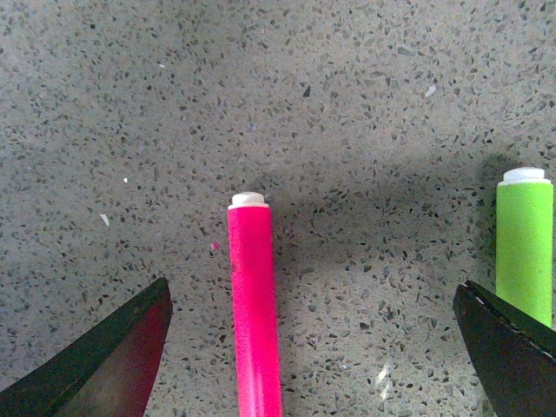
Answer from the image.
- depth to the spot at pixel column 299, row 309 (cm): 12.7
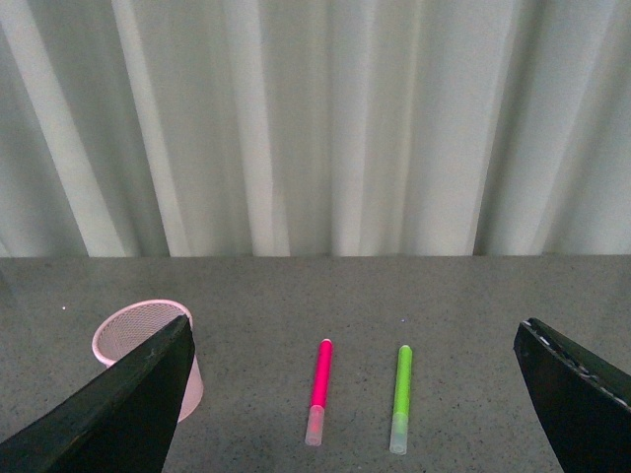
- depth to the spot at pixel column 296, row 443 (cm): 37.6
